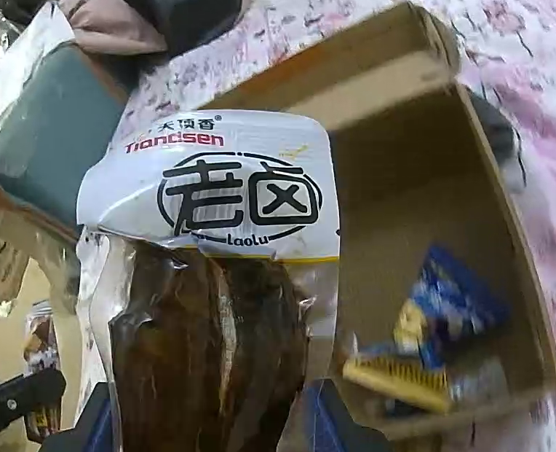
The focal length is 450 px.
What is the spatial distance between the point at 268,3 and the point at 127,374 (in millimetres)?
942

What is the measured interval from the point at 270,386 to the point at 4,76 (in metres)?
1.137

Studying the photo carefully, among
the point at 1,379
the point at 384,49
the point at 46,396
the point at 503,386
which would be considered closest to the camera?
the point at 46,396

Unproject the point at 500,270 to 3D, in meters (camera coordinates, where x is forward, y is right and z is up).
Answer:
(0.290, 0.159, -0.027)

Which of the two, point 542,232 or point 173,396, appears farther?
point 542,232

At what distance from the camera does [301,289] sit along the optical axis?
0.388ft

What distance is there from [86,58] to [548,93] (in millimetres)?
897

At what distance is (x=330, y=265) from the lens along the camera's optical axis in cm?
12.3

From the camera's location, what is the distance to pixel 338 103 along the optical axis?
0.337m

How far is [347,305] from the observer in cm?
34.5

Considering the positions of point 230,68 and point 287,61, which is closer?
point 287,61

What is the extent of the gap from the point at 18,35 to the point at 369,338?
118.9 cm

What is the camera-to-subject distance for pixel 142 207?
11.7 centimetres

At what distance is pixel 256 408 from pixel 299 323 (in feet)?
0.081

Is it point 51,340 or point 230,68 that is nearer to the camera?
point 51,340

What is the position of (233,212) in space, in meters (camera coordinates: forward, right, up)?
(0.120, -0.012, 0.004)

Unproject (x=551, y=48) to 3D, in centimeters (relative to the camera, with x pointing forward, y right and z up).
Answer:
(36.9, 28.3, 18.5)

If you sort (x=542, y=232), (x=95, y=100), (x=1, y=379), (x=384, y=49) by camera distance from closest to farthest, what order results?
(x=542, y=232) → (x=384, y=49) → (x=95, y=100) → (x=1, y=379)

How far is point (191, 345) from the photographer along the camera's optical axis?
0.103 metres

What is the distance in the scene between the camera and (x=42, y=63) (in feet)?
2.734

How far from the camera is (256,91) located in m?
0.461

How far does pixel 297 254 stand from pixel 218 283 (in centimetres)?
2.3

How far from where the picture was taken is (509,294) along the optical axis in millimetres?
278
